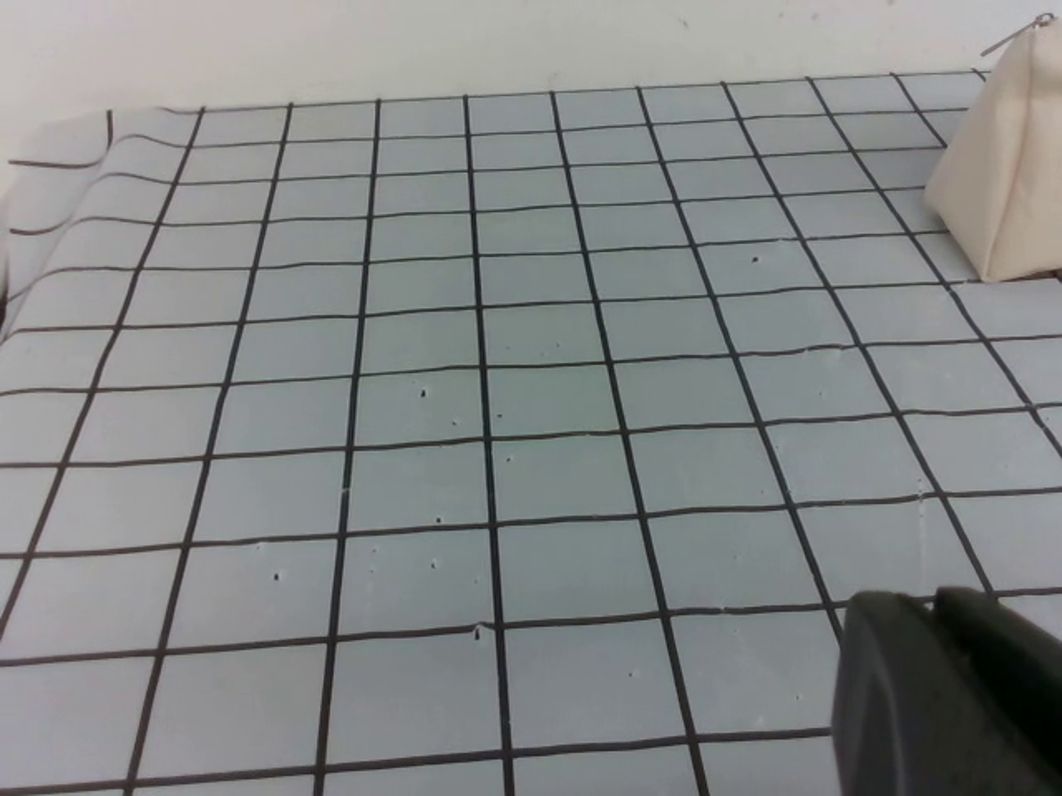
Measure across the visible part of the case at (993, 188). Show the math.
Physical size ≈ 10.6 cm
Edges: (993, 70), (993, 281)
Size in pixels = 281 - 70 = 211 px
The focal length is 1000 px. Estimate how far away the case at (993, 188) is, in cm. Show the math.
Distance = focal length · physical size / size in pixels = 1000 · 10.6 / 211 = 50.2 cm
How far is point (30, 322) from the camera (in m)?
0.517
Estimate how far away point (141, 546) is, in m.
0.400
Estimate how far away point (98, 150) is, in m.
0.664
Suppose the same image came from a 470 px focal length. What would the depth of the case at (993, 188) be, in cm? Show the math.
Distance = focal length · physical size / size in pixels = 470 · 10.6 / 211 = 23.6 cm
